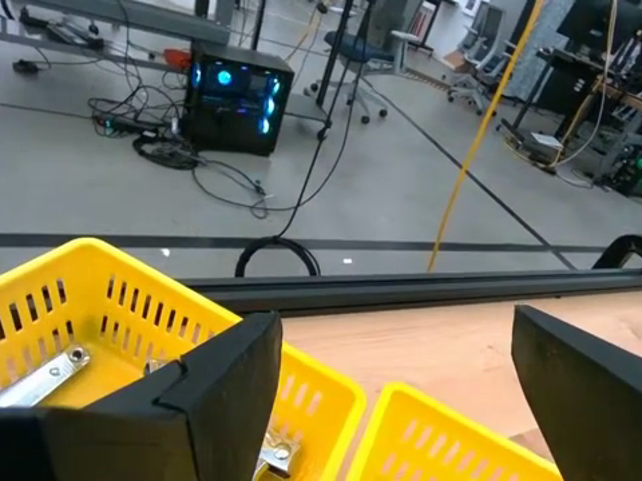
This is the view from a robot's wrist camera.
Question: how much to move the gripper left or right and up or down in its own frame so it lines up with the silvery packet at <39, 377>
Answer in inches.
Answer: Left by 6.0 inches / down by 2.6 inches.

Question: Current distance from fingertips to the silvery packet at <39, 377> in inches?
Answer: About 7.0 inches.

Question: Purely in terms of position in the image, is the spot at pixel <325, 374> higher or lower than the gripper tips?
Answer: Lower.

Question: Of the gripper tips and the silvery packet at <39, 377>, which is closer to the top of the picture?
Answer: The gripper tips.

